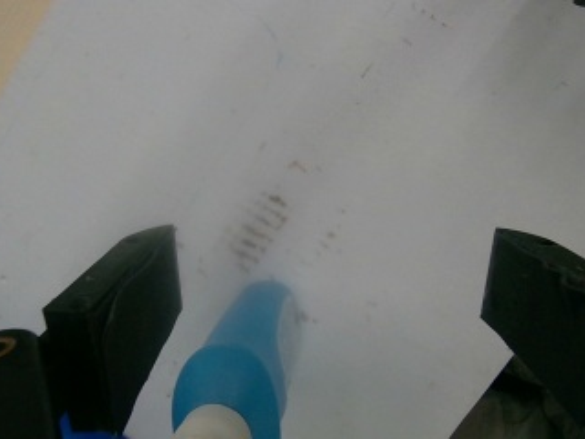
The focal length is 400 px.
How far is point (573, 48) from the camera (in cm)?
31.6
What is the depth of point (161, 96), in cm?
34.6
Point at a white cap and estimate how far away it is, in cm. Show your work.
Position in the image: (214, 421)
Edge pixels: (183, 421), (244, 421)
Apparent size = 244 - 183 = 61 px
Real size ≈ 2.6 cm
Depth = focal length · real size / apparent size = 400 · 2.6 / 61 = 17.0 cm
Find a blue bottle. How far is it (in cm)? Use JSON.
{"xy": [229, 388], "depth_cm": 18.3}
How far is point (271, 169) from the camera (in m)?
0.342
